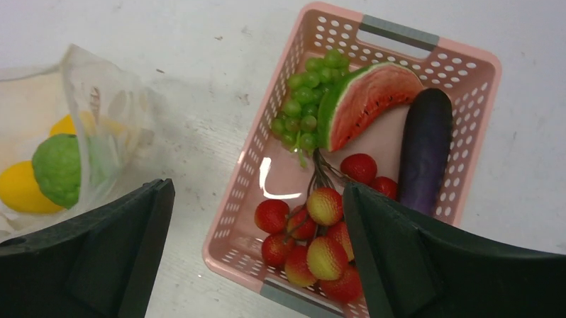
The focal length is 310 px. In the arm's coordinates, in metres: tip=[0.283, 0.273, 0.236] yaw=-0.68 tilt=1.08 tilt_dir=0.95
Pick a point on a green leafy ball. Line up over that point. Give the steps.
Green leafy ball: pixel (55, 160)
Going straight down, the gripper lands at: (276, 200)
Gap right in the image ≈ -0.190 m
Gap up in the image ≈ 0.031 m
Image right, in the arm's axes = (cos(yaw), sin(yaw)) = (cos(-0.68), sin(-0.68)) = (0.778, -0.629)
Image up, in the arm's axes = (-sin(yaw), cos(yaw)) = (0.629, 0.778)
Move = gap right × image right + gap up × image up = -0.190 × (0.778, -0.629) + 0.031 × (0.629, 0.778) = (-0.128, 0.144) m
New position = tip + move = (0.283, 0.273) + (-0.128, 0.144) = (0.155, 0.417) m
Distance to move = √((-0.128)² + 0.144²) = 0.193 m
Lined up to begin with (within 0.02 m)? 0.193 ≥ 0.02, so no
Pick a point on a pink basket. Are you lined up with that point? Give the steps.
Pink basket: pixel (458, 68)
Going straight down, the gripper lands at: (276, 200)
Gap right in the image ≈ 0.197 m
Gap up in the image ≈ 0.138 m
Image right, in the arm's axes = (cos(yaw), sin(yaw)) = (cos(-0.68), sin(-0.68)) = (0.778, -0.629)
Image up, in the arm's axes = (-sin(yaw), cos(yaw)) = (0.629, 0.778)
Move = gap right × image right + gap up × image up = 0.197 × (0.778, -0.629) + 0.138 × (0.629, 0.778) = (0.240, -0.017) m
New position = tip + move = (0.283, 0.273) + (0.240, -0.017) = (0.523, 0.256) m
Distance to move = √(0.240² + (-0.017)²) = 0.241 m
Lined up (within 0.02 m)? 0.241 ≥ 0.02, so no
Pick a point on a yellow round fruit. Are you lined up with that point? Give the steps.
Yellow round fruit: pixel (21, 197)
Going straight down, the gripper lands at: (276, 200)
Gap right in the image ≈ -0.279 m
Gap up in the image ≈ 0.002 m
Image right, in the arm's axes = (cos(yaw), sin(yaw)) = (cos(-0.68), sin(-0.68)) = (0.778, -0.629)
Image up, in the arm's axes = (-sin(yaw), cos(yaw)) = (0.629, 0.778)
Move = gap right × image right + gap up × image up = -0.279 × (0.778, -0.629) + 0.002 × (0.629, 0.778) = (-0.216, 0.177) m
New position = tip + move = (0.283, 0.273) + (-0.216, 0.177) = (0.067, 0.450) m
Distance to move = √((-0.216)² + 0.177²) = 0.279 m
Lined up (within 0.02 m)? 0.279 ≥ 0.02, so no
